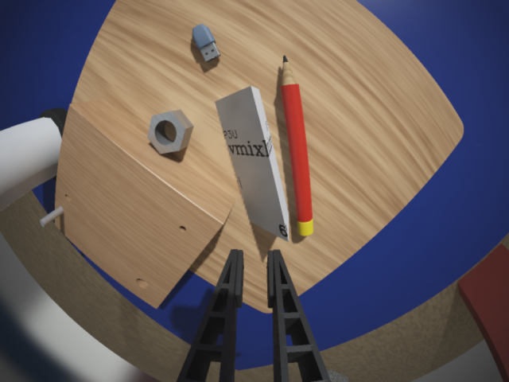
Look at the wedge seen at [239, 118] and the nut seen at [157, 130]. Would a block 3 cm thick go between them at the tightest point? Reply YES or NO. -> NO
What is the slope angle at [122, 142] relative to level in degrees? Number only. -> 90
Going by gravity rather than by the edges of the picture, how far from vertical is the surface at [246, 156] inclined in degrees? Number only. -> 42
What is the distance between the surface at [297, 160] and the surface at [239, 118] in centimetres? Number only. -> 5
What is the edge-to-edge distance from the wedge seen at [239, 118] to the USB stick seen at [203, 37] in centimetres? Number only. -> 3
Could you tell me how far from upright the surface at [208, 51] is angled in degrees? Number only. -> 90
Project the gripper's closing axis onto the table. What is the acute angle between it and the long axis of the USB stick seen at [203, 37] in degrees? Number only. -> 66
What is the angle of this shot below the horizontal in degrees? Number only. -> 65
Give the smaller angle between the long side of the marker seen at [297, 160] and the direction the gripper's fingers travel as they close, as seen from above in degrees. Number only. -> 80
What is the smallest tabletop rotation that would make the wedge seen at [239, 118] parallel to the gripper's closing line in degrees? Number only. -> 75
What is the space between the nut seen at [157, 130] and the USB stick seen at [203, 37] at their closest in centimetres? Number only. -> 4
